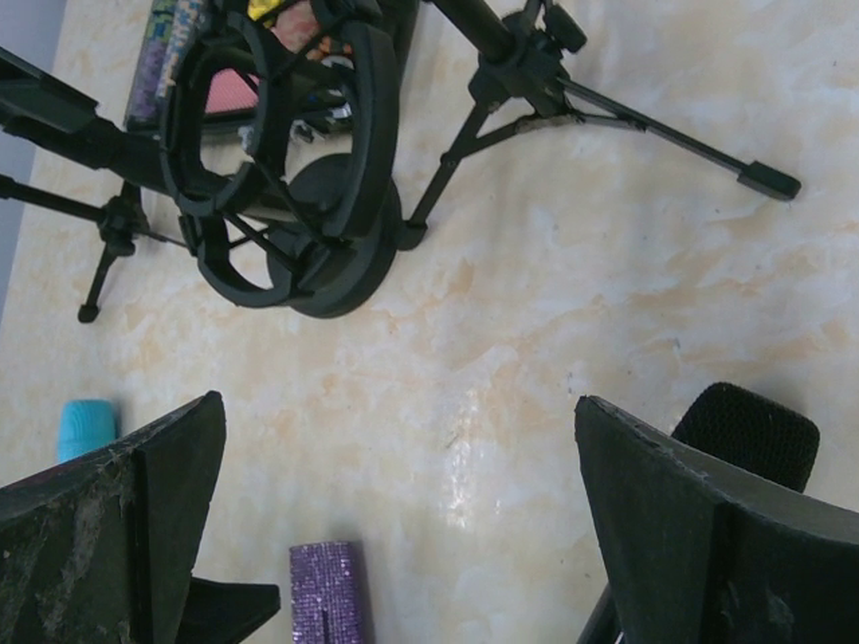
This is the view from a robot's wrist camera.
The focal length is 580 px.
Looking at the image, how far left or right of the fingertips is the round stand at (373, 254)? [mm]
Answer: 20 mm to the left
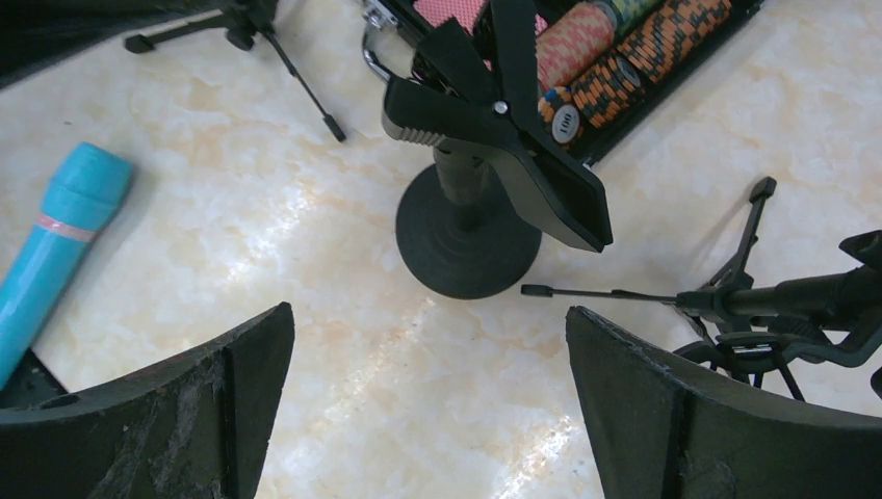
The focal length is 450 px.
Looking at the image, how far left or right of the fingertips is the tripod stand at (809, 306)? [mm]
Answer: 155 mm to the right
